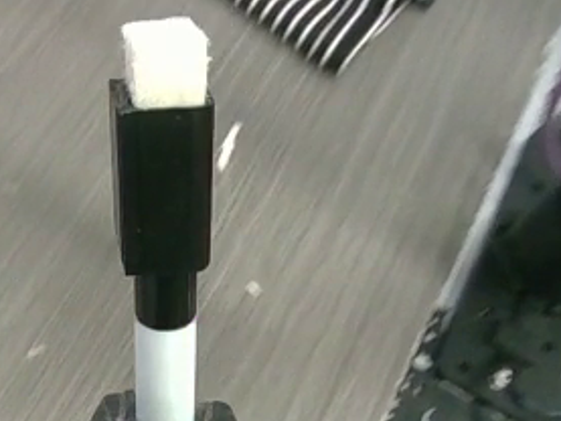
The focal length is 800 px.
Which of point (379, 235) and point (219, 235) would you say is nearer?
point (219, 235)

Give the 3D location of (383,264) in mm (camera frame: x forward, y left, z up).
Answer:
(476, -59, -32)

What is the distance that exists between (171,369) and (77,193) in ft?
1.109

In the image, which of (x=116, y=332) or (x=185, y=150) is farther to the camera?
(x=116, y=332)

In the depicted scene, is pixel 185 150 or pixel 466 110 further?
pixel 466 110

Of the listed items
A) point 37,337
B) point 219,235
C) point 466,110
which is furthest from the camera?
point 466,110

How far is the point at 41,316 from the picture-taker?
1.293ft

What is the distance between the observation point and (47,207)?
42.5 cm

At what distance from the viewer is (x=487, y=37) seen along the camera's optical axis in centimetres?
59.2

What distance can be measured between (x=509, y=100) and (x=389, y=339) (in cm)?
20.6

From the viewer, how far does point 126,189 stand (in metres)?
0.095

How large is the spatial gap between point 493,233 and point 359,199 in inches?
3.33

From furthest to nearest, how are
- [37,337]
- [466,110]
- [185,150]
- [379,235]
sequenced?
[466,110], [379,235], [37,337], [185,150]

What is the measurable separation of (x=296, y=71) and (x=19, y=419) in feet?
0.920

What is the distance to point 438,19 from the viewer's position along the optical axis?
0.586 m

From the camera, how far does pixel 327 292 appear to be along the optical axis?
45.5 centimetres

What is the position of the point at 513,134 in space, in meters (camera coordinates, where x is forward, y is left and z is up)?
(0.557, -0.151, 0.048)

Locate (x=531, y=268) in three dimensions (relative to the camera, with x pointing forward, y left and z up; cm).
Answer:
(46.7, -13.9, -3.4)

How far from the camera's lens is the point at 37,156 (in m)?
0.438

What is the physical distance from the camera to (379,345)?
0.449m

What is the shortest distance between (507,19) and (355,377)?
0.305 meters

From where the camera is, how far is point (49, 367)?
38.3 cm

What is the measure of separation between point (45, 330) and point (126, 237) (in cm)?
31.6
